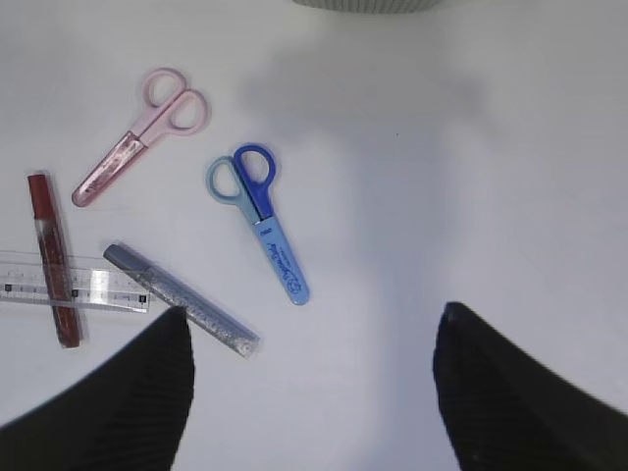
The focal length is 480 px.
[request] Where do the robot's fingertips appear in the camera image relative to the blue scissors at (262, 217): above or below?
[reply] below
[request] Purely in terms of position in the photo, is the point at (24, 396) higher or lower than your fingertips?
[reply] lower
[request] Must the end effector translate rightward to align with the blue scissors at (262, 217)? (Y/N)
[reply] N
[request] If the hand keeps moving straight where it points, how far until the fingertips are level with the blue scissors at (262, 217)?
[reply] 221 mm
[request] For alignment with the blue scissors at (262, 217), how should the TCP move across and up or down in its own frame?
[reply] left 32 mm, down 72 mm
